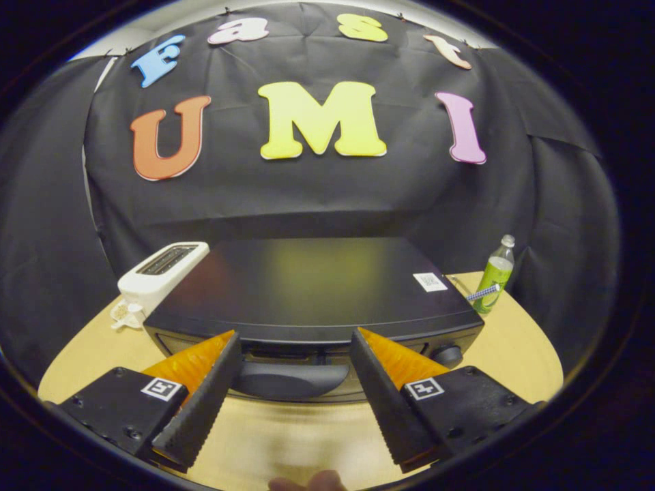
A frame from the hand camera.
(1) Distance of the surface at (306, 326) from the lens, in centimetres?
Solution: 16.1 cm.
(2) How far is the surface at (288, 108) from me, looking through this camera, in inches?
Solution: 19.7 in.
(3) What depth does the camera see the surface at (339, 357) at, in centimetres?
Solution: 15.3 cm.
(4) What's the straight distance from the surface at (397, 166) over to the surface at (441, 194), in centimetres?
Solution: 18.2 cm.
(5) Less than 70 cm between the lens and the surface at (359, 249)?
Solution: Yes.
